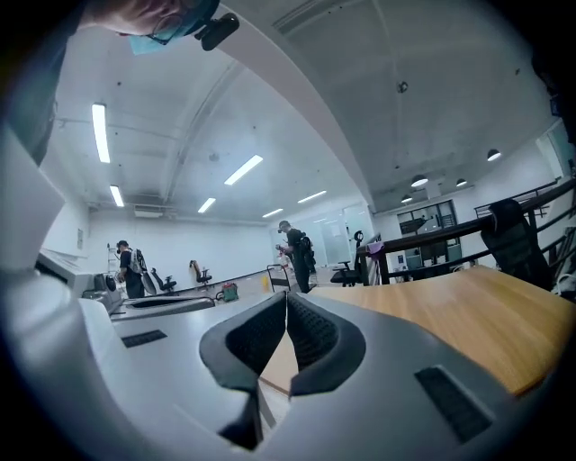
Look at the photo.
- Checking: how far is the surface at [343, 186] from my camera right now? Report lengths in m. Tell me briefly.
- The surface at [343, 186] sits 5.261 m from the camera.
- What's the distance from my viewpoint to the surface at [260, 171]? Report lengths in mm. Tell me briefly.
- The distance from the camera to the surface at [260, 171] is 3877 mm.
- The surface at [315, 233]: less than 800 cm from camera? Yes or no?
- yes
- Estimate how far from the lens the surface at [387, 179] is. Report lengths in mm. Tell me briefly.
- The surface at [387, 179] is at a depth of 4387 mm.
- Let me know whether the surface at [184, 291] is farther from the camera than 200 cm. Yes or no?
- yes
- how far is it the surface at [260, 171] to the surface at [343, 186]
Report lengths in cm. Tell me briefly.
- The surface at [260, 171] and the surface at [343, 186] are 340.3 cm apart.
